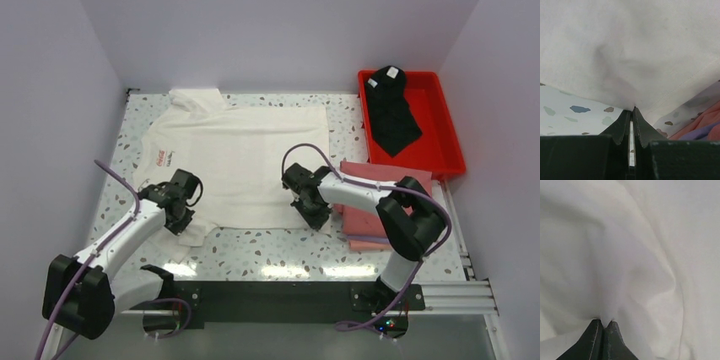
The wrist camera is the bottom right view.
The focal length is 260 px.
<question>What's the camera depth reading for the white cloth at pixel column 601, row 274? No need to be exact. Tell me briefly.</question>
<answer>Its depth is about 6 in.</answer>
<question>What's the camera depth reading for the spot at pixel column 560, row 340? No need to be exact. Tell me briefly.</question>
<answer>Its depth is about 7 in.</answer>
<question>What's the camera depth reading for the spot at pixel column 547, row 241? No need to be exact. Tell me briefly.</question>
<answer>Its depth is about 6 in.</answer>
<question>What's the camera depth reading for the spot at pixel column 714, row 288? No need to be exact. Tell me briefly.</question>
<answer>Its depth is about 8 in.</answer>
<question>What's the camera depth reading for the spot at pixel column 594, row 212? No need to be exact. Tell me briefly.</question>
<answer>Its depth is about 6 in.</answer>
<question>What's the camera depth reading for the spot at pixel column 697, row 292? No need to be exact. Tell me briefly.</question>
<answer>Its depth is about 8 in.</answer>
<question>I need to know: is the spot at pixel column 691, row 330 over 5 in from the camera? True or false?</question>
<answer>True.</answer>
